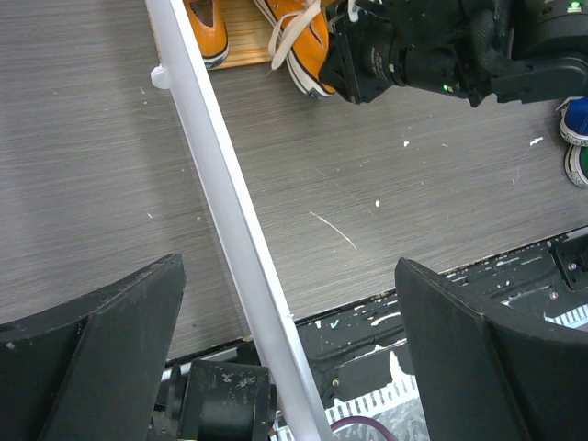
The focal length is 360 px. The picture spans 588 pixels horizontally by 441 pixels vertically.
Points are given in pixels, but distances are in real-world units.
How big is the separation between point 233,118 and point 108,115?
15.4cm

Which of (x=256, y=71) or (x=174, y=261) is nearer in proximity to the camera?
(x=174, y=261)

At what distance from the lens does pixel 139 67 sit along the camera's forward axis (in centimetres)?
46.6

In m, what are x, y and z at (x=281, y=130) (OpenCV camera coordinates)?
(-0.017, -0.123, 0.489)

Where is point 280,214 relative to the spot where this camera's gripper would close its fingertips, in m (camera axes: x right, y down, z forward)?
(-0.015, -0.026, 0.314)

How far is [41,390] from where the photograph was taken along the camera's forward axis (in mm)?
64

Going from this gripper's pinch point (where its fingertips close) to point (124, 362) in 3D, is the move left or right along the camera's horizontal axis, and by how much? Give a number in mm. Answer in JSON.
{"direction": "left", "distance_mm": 43}

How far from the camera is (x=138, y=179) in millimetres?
435

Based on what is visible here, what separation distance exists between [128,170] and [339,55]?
0.279 meters

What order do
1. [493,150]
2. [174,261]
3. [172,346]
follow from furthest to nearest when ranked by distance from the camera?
[493,150]
[172,346]
[174,261]

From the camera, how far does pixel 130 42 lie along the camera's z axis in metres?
0.470

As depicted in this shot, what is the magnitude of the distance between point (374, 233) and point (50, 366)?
1.462 ft

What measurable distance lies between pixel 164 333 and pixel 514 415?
0.343 ft

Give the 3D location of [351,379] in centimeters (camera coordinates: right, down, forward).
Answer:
(6.9, 19.1, 43.3)

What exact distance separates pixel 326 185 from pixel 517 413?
16.65 inches

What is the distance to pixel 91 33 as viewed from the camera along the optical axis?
0.462m

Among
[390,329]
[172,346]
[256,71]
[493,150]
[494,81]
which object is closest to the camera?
[494,81]

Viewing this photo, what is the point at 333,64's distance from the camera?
401mm

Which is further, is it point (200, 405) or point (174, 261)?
point (200, 405)

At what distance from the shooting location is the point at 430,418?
11.2 cm

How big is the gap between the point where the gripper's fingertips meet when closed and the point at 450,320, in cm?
6.9

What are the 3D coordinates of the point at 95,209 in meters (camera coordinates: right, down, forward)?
(-0.233, -0.015, 0.418)

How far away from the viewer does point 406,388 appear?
44.5 centimetres

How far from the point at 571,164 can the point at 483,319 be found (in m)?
0.631

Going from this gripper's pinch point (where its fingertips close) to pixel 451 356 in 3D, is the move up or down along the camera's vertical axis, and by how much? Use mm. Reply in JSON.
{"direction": "down", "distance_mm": 20}

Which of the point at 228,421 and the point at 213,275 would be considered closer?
the point at 228,421

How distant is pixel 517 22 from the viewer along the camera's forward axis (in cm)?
24.7
